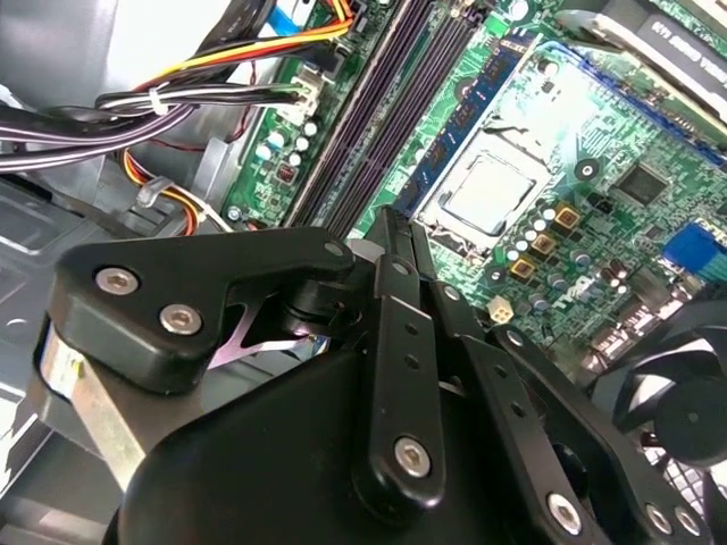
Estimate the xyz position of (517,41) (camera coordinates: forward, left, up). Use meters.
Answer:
(0.202, -0.070, 0.103)

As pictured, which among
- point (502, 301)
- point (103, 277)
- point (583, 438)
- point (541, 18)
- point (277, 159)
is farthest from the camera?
point (502, 301)

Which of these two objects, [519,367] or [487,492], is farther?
[519,367]

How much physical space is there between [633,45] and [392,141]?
11.2 cm

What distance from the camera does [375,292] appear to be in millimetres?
105

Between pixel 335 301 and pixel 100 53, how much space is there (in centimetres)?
21.6

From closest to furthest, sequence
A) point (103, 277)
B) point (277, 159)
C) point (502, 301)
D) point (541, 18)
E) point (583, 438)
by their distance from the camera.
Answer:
point (103, 277) → point (583, 438) → point (541, 18) → point (277, 159) → point (502, 301)

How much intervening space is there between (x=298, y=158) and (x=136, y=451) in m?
0.18

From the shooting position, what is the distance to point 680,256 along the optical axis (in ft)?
0.78

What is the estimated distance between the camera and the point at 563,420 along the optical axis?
0.10 m

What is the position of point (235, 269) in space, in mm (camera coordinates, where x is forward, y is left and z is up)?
(90, 25, 0)

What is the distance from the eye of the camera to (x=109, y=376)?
0.07 metres

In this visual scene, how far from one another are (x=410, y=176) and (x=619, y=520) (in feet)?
0.61

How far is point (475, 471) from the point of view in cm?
7.5

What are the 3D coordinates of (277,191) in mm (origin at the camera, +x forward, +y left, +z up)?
(247, 46, 43)

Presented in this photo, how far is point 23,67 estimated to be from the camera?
240 millimetres

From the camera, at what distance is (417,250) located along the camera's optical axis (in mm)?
146

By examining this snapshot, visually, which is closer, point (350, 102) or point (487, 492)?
point (487, 492)

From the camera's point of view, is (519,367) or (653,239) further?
(653,239)

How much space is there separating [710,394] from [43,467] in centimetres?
29.3

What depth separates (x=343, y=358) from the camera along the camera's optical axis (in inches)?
3.40

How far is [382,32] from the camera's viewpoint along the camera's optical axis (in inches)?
7.86
